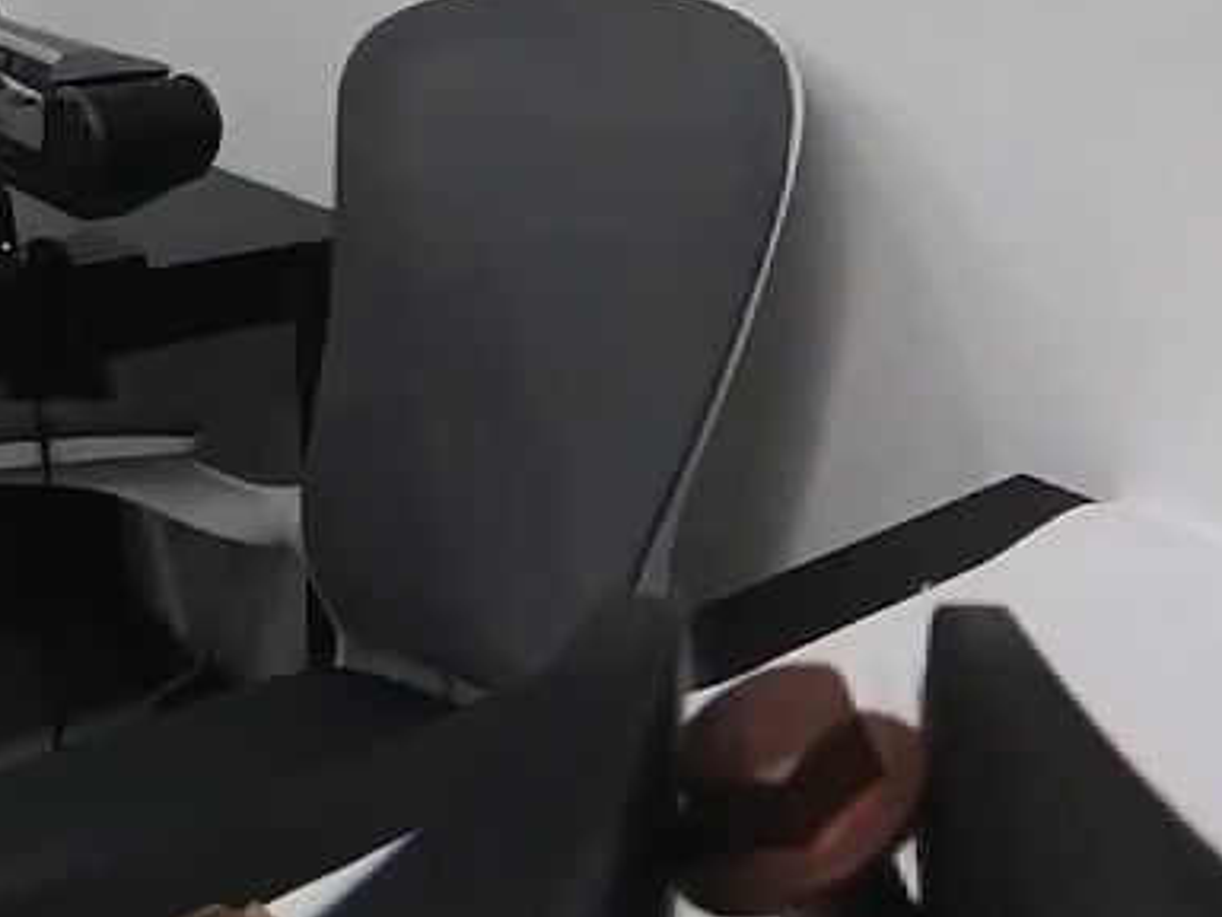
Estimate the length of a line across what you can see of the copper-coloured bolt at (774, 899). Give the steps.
Physical span ≈ 1.5 cm
Opposite edges: (695, 902), (908, 896)
Span in pixels = √((908 - 695)² + (902 - 896)²) = 213 px
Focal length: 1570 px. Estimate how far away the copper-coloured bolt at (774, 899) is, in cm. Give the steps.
Distance = focal length × physical span / span in pixels = 1570 × 1.5 / 213 = 11.1 cm
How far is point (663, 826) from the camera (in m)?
0.105
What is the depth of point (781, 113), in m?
0.935
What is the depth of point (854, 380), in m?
1.026
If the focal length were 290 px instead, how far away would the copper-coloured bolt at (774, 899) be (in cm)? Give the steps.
Distance = focal length × physical span / span in pixels = 290 × 1.5 / 213 = 2.0 cm
